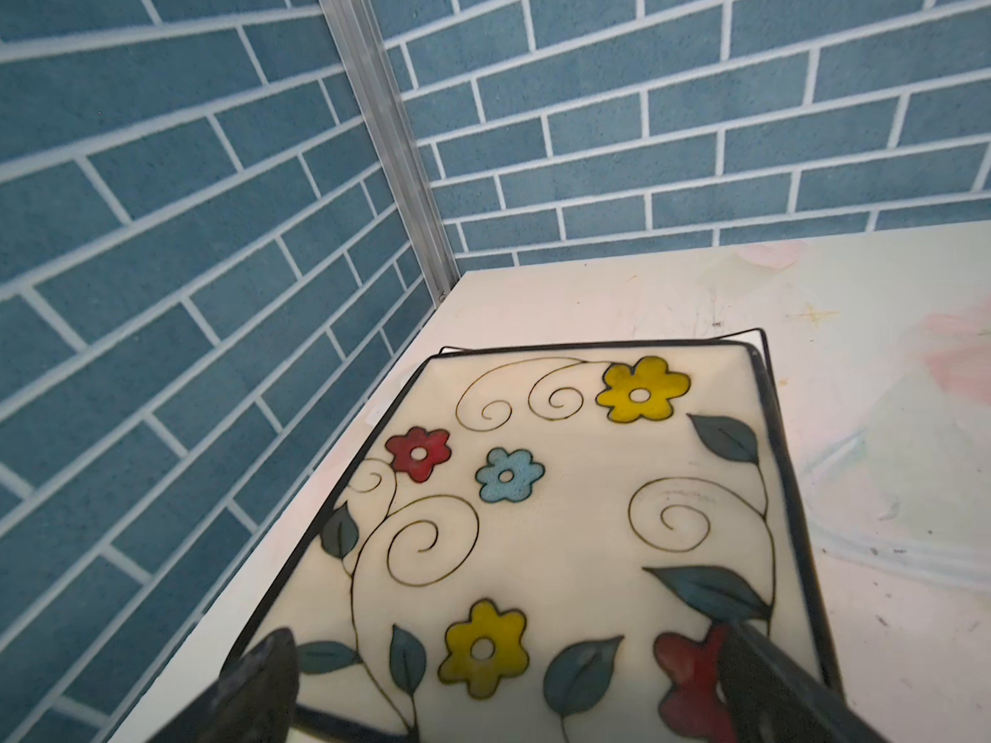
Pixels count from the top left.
the square flowered plate at (x=559, y=515) distance along gripper axis (cm): 8.8
L/R of the square flowered plate at (x=559, y=515) w.r.t. gripper: right
